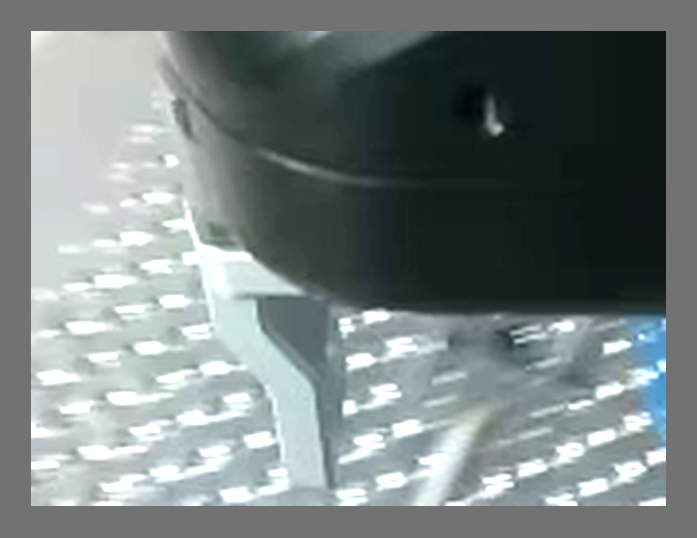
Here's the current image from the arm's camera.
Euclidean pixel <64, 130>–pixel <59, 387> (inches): 4.2
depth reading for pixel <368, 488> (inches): 13.2
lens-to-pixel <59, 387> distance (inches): 13.4
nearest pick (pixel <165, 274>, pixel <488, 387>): pixel <488, 387>
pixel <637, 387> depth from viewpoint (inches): 14.9
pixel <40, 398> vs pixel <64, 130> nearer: pixel <40, 398>
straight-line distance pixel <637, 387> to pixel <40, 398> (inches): 7.2
